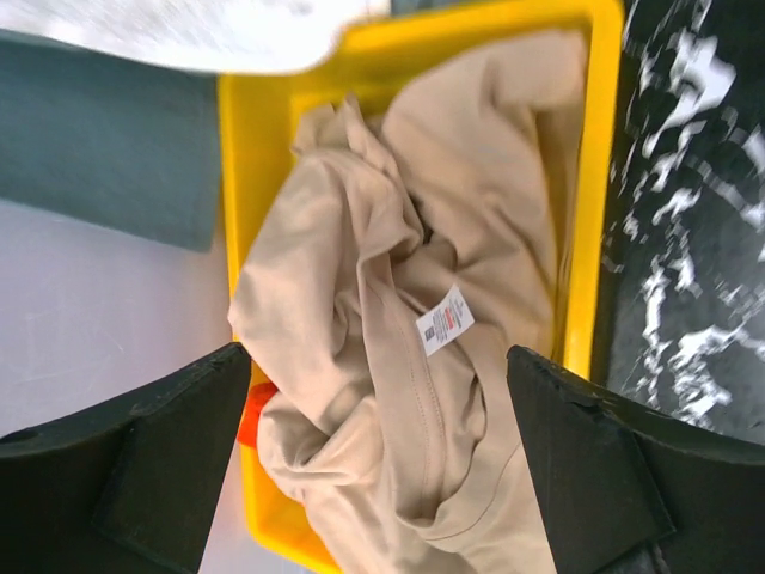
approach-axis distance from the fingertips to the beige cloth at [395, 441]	1.1cm.
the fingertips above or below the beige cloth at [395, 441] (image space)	Above.
